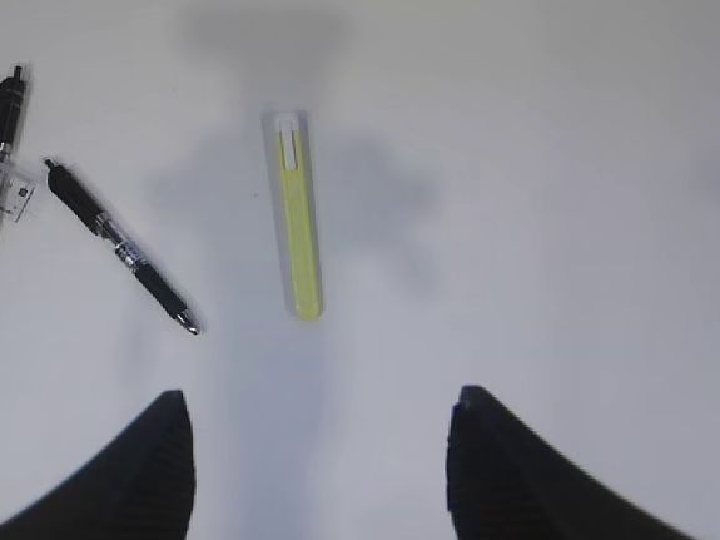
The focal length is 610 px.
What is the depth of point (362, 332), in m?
0.376
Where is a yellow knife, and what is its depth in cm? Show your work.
Pixel: (301, 213)
Edges: (287, 113), (309, 320)
Apparent size = sqrt((309 - 287)**2 + (320 - 113)**2) = 208 px
Real size ~ 12.8 cm
Depth = focal length * real size / apparent size = 610 * 12.8 / 208 = 37.5 cm
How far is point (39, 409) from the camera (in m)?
0.391
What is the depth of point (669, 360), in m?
0.359
